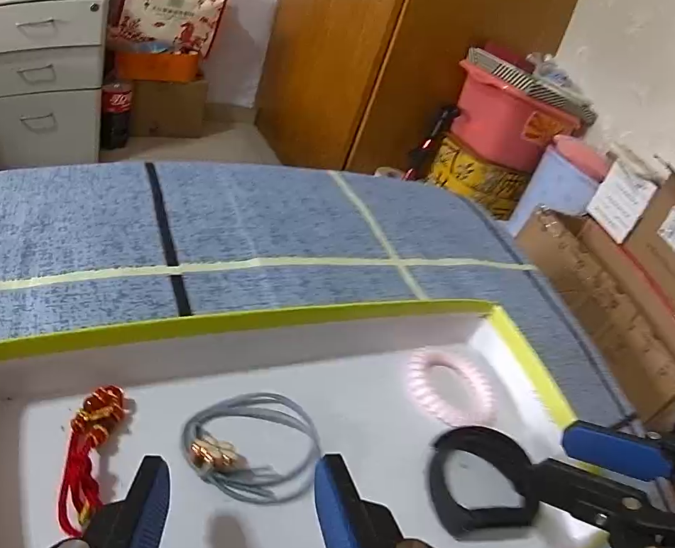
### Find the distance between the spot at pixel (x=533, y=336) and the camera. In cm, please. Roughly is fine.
Approximately 31 cm.

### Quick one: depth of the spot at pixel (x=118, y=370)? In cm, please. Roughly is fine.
Its depth is about 15 cm.

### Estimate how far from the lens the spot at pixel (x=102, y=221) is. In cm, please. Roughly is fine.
Somewhere near 23 cm.

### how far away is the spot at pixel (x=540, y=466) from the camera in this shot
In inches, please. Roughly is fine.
Its depth is about 6 in.

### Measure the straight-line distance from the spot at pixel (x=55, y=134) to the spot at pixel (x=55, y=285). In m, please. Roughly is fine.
About 1.14 m, straight-line.

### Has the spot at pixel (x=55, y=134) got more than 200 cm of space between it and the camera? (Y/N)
N.

